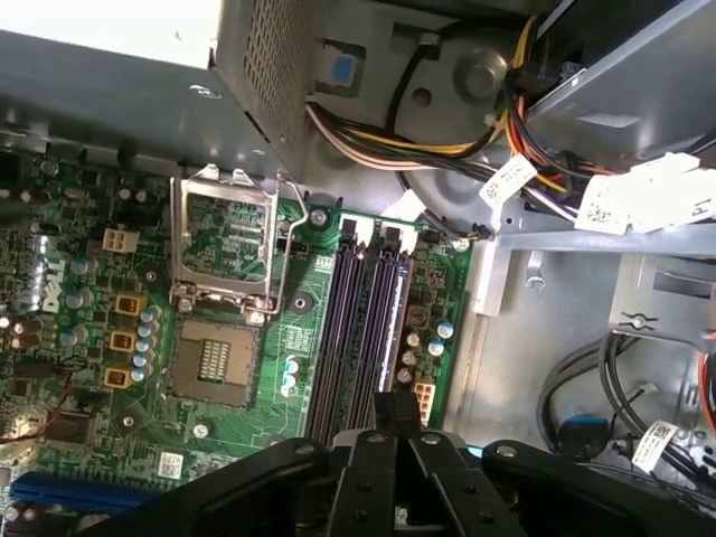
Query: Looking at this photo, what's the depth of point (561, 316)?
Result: Roughly 24.4 centimeters.
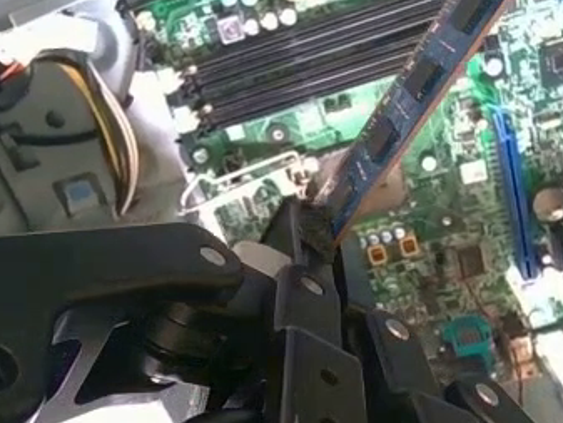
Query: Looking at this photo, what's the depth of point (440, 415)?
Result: Roughly 9.2 centimeters.
